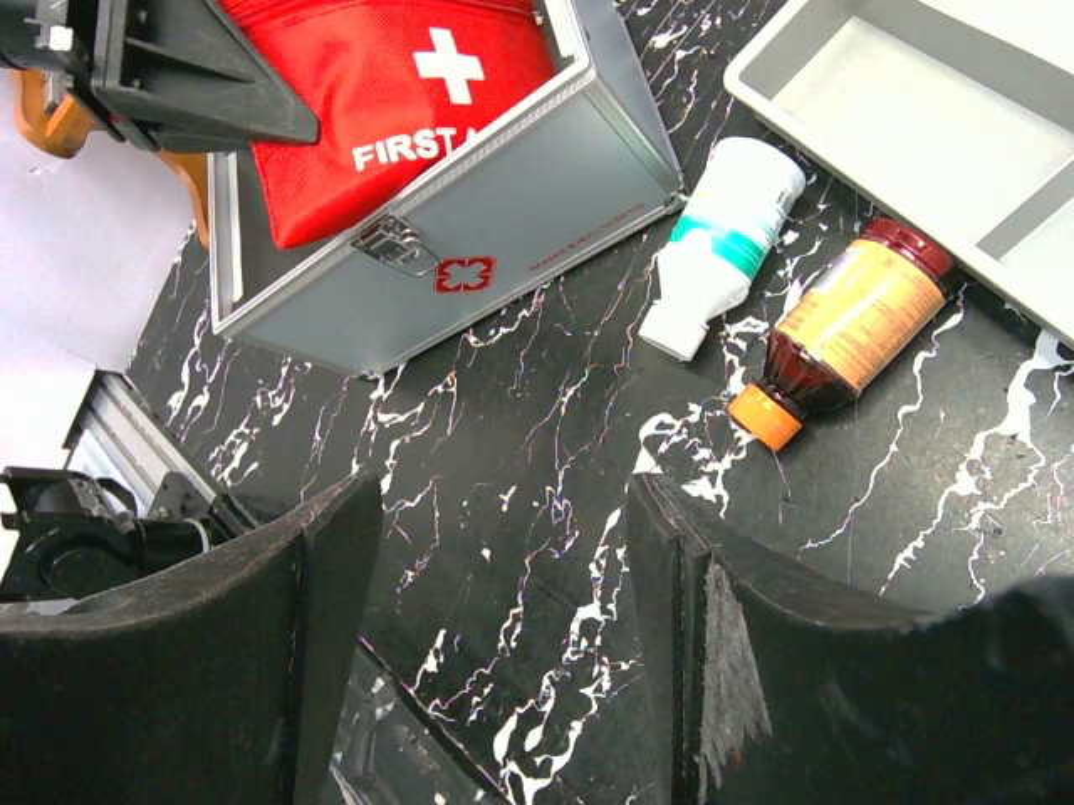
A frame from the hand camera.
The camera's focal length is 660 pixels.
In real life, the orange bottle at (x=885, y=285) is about 9.8 centimetres long.
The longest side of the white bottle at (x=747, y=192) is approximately 10.1 centimetres.
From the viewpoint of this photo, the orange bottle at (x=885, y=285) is 25.1 centimetres away.
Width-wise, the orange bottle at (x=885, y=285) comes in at 4.1 centimetres.
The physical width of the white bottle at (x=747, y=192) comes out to 4.1 centimetres.
